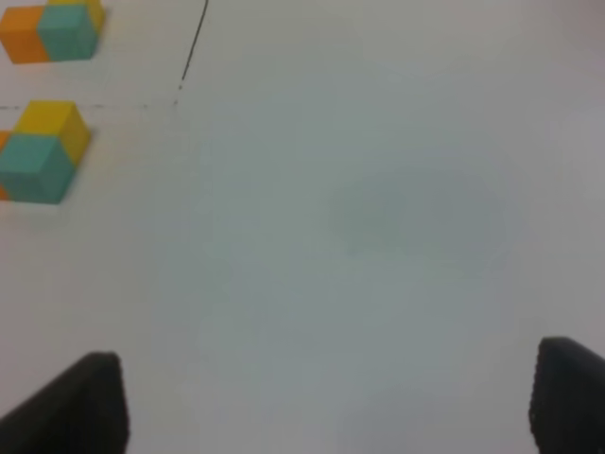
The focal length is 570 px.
**Question:** If the end effector travels 17 centimeters straight along where it's pointed, does it stop short of the teal cube @ (33, 165)? True or false?
**Answer:** True

**Question:** What's the sideways correction so the jaws line up with the teal cube @ (33, 165)?
**Answer:** About 19.5 centimeters to the left, I think.

